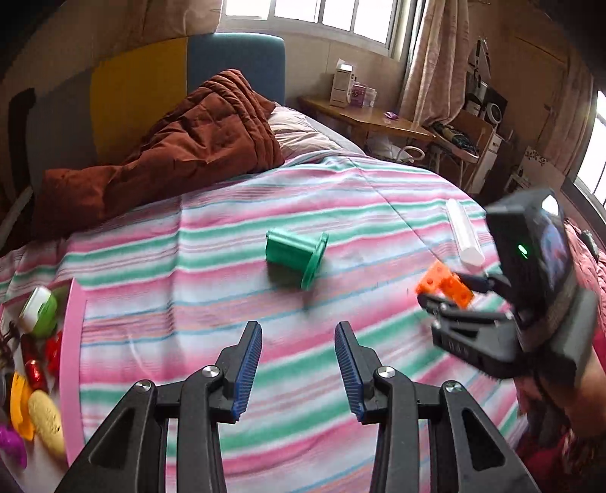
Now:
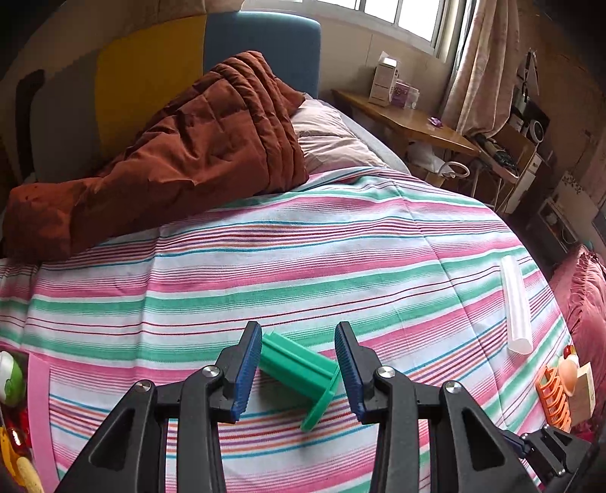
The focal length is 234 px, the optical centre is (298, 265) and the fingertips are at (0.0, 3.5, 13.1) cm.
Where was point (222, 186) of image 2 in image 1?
[225, 166]
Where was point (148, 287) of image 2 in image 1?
[180, 226]
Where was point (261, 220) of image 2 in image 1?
[256, 183]
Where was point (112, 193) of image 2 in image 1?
[142, 170]
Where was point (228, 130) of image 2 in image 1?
[224, 128]
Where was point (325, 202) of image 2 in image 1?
[299, 172]
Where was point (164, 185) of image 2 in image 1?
[185, 163]
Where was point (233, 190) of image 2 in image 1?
[232, 169]
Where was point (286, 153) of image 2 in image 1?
[268, 143]
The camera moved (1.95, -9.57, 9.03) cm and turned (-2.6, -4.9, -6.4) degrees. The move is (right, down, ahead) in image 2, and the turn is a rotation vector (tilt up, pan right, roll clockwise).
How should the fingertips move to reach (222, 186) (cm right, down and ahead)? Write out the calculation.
Same point in image 1: (225, 166)
Lens distortion: too large to triangulate
Depth by eye ≈ 24.3 cm
Right of the camera ≈ -8.5 cm
Down from the camera ≈ -8.9 cm
From the fingertips = (right, down, depth) - fingertips = (-8.5, -8.9, 24.3) - (0.0, 3.5, 13.1) = (-8.5, -12.4, 11.2) cm
Between the fingers? no
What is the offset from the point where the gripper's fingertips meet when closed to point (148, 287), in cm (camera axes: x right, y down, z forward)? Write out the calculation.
Same point in image 1: (180, 226)
Lens distortion: too large to triangulate
Depth by eye ≈ 18.0 cm
Right of the camera ≈ -13.5 cm
Down from the camera ≈ 2.0 cm
From the fingertips = (right, down, depth) - fingertips = (-13.5, 2.0, 18.0) - (0.0, 3.5, 13.1) = (-13.5, -1.5, 4.9) cm
Between the fingers? no
